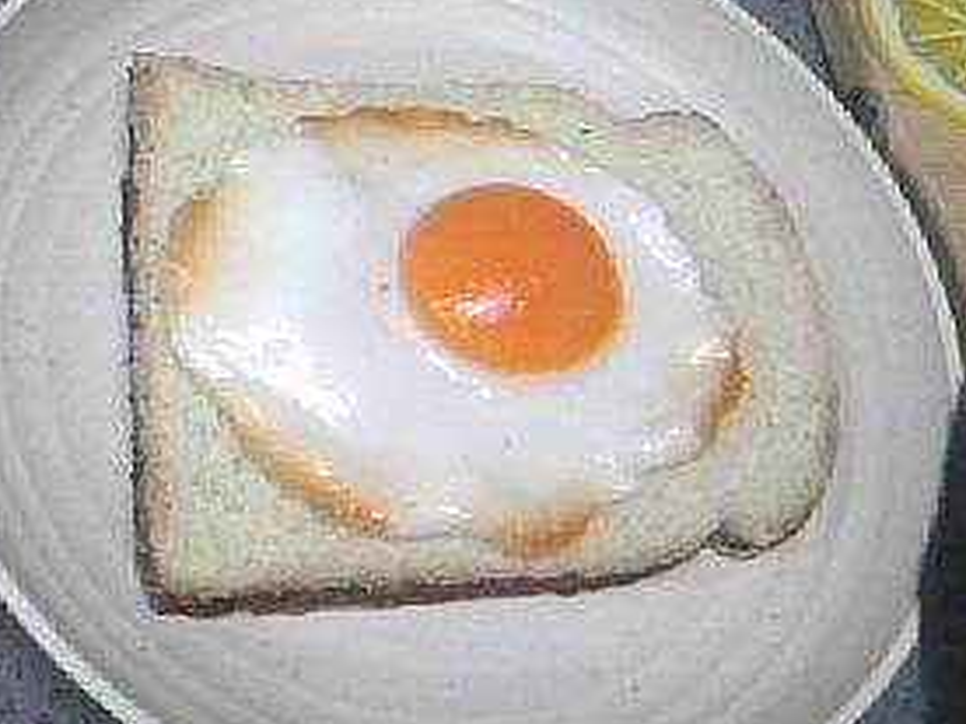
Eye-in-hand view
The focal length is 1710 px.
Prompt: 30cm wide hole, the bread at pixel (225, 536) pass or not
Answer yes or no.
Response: Yes

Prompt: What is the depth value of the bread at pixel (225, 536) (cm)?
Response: 28.5cm

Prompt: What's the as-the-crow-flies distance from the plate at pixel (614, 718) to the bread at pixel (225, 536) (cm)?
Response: 7.4cm

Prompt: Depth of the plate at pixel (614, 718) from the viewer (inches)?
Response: 11.5in

